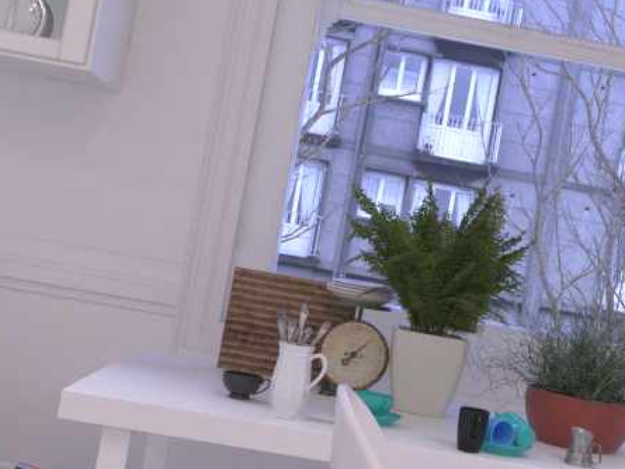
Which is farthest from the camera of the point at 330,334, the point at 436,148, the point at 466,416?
the point at 436,148

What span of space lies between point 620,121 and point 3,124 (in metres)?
4.10

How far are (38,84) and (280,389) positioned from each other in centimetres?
129

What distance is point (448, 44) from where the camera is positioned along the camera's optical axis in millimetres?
6559

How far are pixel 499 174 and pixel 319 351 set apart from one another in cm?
395

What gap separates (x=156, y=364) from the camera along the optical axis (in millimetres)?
2789

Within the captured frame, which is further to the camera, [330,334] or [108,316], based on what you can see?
[108,316]

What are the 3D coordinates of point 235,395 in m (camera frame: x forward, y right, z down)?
(2.45, -0.15, 0.31)

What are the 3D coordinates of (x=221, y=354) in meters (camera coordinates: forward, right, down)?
(2.93, -0.21, 0.28)

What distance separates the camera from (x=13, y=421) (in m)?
3.24

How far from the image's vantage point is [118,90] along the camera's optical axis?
323 centimetres

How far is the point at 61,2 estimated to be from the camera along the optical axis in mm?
2848

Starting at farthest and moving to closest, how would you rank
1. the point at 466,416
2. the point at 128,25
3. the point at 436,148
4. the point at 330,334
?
1. the point at 436,148
2. the point at 128,25
3. the point at 330,334
4. the point at 466,416

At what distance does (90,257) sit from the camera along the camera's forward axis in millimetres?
3236

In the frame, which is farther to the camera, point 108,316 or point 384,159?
point 384,159

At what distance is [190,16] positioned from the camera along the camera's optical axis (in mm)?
3240

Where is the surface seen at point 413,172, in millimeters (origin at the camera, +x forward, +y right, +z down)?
(6560, 535, -330)

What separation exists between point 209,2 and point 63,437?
1170 millimetres

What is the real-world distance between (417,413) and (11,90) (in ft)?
4.50

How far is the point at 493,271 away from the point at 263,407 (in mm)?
594

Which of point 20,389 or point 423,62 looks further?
point 423,62

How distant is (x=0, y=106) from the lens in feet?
10.7

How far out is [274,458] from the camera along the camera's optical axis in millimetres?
3229
